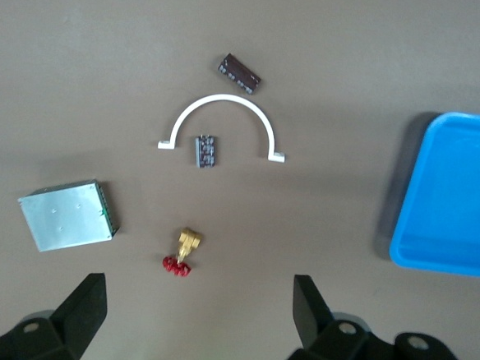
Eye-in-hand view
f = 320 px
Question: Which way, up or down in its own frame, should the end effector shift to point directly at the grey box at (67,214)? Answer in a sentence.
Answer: It's down.

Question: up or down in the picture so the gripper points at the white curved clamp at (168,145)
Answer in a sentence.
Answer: It's up.

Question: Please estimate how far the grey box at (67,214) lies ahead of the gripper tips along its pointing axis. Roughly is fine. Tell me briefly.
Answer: 35 cm.

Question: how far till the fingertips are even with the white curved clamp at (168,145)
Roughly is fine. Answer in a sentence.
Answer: It's 34 cm.

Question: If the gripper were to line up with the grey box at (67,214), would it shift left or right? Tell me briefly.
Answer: Left, I think.

